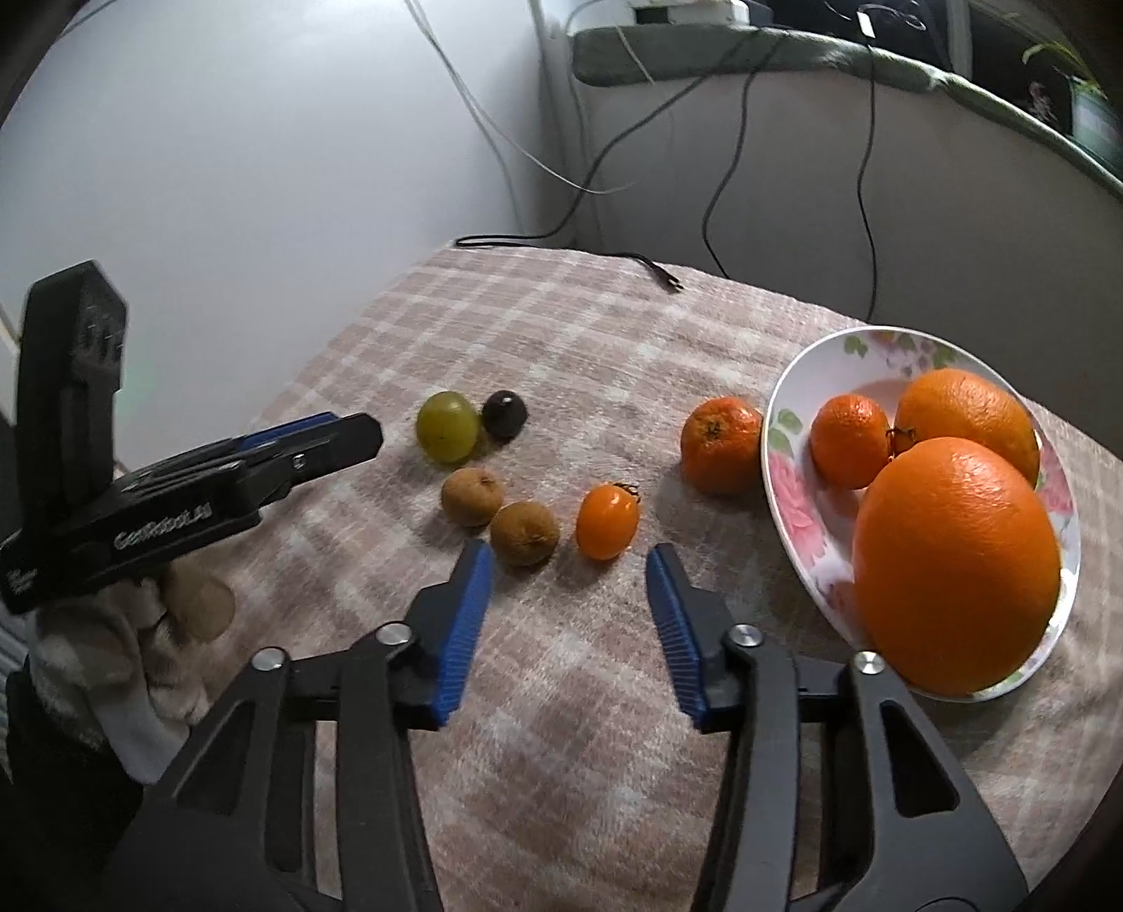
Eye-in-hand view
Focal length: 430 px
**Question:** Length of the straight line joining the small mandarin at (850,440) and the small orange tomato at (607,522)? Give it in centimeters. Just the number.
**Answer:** 9.8

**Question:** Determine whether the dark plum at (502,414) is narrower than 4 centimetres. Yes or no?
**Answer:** yes

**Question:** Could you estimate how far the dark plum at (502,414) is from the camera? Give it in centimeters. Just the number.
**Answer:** 20.8

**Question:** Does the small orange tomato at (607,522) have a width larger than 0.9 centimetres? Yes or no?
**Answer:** yes

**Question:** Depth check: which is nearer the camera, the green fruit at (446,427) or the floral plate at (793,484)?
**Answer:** floral plate

